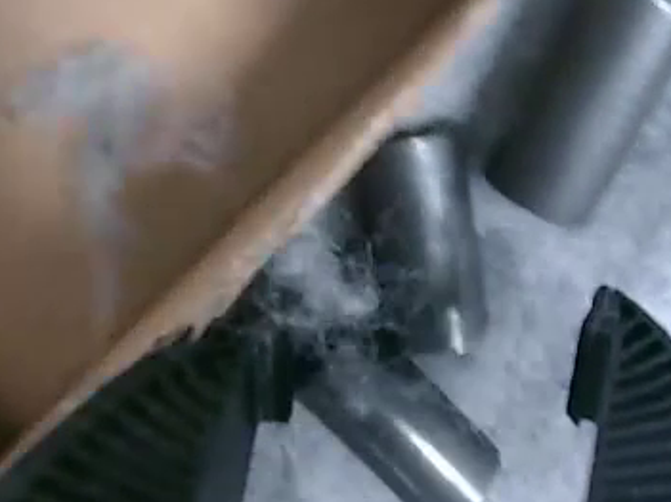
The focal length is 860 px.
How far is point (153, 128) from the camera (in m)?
0.149
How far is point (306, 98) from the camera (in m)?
0.142
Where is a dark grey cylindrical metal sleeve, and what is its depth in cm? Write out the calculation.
Location: (603, 79)
Opposite edges: (535, 72), (639, 126)
Size in the image = √((639 - 535)² + (126 - 72)²) = 117 px
True size ≈ 1.6 cm
Distance = focal length × true size / size in the image = 860 × 1.6 / 117 = 11.8 cm
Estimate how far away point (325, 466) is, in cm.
15.8
